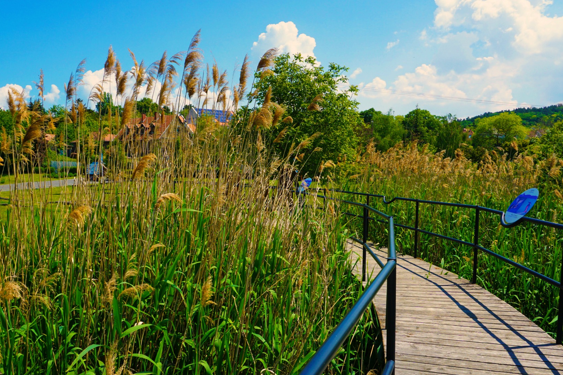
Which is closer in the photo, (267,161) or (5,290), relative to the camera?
(5,290)

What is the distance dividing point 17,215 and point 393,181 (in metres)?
8.48

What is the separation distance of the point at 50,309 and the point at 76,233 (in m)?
0.53

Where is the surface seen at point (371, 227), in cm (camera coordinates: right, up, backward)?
(174, -79, -812)

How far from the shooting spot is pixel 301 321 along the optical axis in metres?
2.69

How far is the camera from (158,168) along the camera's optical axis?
3437 millimetres

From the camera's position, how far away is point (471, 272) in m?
5.66

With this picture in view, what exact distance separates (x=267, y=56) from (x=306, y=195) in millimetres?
1437

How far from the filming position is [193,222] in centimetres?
285

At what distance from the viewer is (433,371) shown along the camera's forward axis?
9.97 feet

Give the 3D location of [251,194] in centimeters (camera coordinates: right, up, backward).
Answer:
(-24, -6, -320)

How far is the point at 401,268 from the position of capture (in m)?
5.85

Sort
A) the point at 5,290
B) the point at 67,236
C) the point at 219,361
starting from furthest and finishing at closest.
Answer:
the point at 67,236
the point at 219,361
the point at 5,290

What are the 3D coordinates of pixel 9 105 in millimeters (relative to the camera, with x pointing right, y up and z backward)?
(-1818, 550, -2631)

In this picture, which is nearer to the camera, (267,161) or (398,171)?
(267,161)

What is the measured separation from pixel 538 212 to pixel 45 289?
278 inches

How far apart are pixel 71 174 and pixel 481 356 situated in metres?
3.60

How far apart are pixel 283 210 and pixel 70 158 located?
1.87 meters

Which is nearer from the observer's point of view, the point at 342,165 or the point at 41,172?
the point at 41,172

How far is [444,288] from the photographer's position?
500cm

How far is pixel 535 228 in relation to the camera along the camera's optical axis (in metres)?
5.89

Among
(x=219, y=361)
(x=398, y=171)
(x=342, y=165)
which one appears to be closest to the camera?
(x=219, y=361)

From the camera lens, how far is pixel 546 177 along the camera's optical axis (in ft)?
26.8
